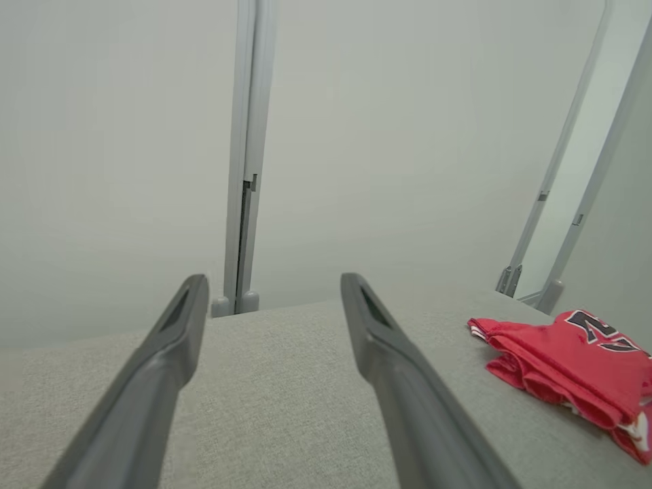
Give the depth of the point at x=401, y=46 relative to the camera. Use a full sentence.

The point at x=401, y=46 appears at a camera distance of 70.6 cm.

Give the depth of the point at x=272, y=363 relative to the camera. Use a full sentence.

The point at x=272, y=363 appears at a camera distance of 33.7 cm.

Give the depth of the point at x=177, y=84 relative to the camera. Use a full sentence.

The point at x=177, y=84 appears at a camera distance of 50.1 cm.

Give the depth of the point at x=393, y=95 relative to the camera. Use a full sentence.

The point at x=393, y=95 appears at a camera distance of 74.3 cm.

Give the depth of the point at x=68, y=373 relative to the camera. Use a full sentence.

The point at x=68, y=373 appears at a camera distance of 27.9 cm.

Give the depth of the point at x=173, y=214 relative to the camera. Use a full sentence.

The point at x=173, y=214 appears at a camera distance of 57.1 cm.

